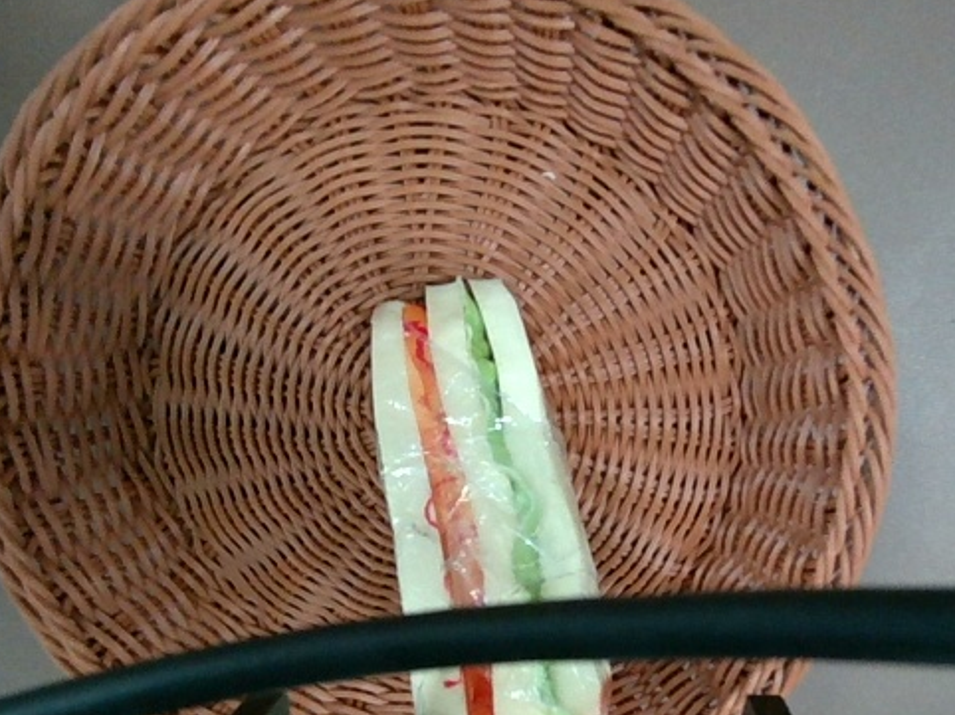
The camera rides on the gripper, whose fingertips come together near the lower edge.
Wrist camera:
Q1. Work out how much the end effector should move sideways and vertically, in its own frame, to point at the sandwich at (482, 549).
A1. 0.013 m to the left, 0.022 m up.

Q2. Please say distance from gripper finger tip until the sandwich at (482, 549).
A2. Roughly 0.049 m.

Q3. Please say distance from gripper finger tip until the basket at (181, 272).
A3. Roughly 0.204 m.

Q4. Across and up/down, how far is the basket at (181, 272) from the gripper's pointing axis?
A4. 0.127 m to the left, 0.099 m up.

